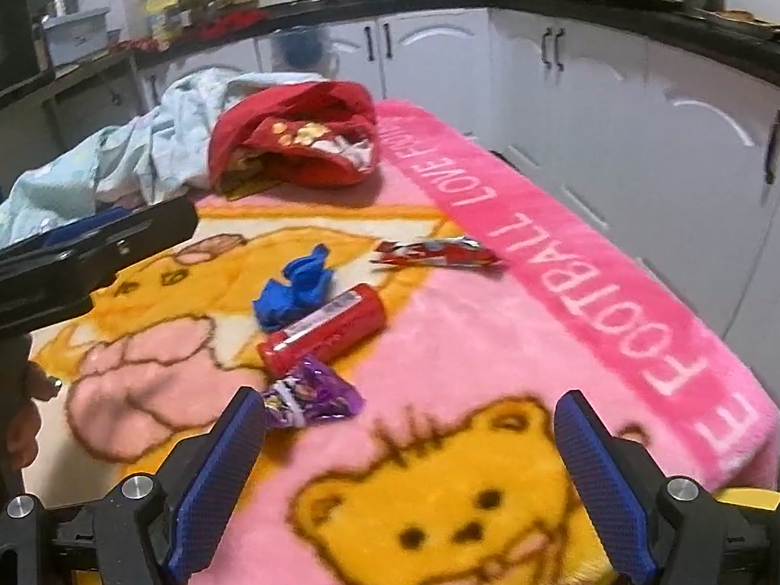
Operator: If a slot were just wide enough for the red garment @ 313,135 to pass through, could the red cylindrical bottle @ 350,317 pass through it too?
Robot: yes
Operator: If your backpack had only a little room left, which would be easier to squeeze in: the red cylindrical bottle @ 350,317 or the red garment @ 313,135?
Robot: the red cylindrical bottle
